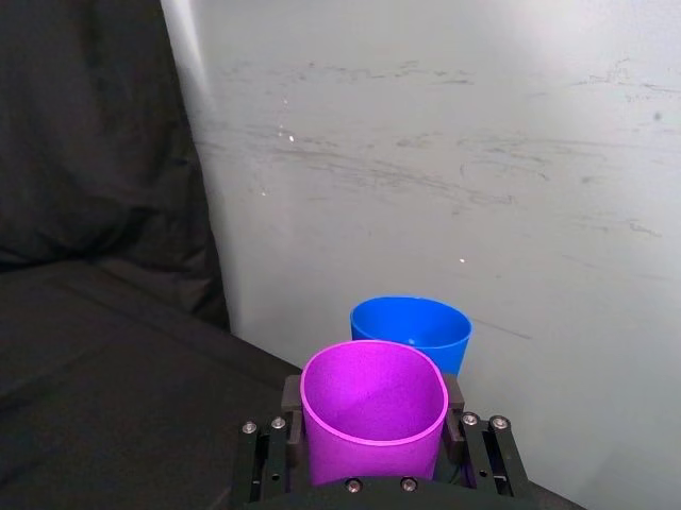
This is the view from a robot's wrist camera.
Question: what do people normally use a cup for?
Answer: holding drinks

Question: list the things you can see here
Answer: a purple cup, a blue cup, a black gripper, black fabric and a scuffed grey surface.

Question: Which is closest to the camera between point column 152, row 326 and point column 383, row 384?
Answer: point column 383, row 384

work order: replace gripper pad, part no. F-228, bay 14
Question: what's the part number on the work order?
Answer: F-228

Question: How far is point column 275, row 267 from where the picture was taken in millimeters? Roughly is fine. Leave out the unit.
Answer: 865

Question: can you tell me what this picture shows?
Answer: a black gripper is at a purple cup, with a blue cup just behind it, next to black fabric and a scuffed grey surface.

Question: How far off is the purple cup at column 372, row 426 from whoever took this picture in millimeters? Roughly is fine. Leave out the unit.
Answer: 172

